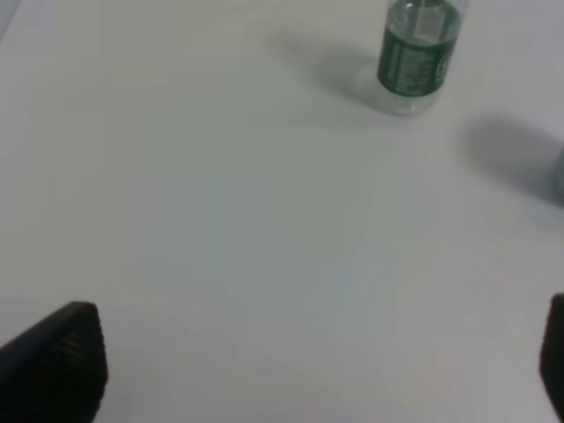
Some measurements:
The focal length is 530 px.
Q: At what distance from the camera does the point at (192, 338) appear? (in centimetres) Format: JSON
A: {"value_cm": 31.2}
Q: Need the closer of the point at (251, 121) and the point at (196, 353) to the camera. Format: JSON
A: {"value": "point at (196, 353)"}
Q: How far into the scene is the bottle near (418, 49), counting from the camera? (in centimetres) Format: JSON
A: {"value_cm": 36.0}
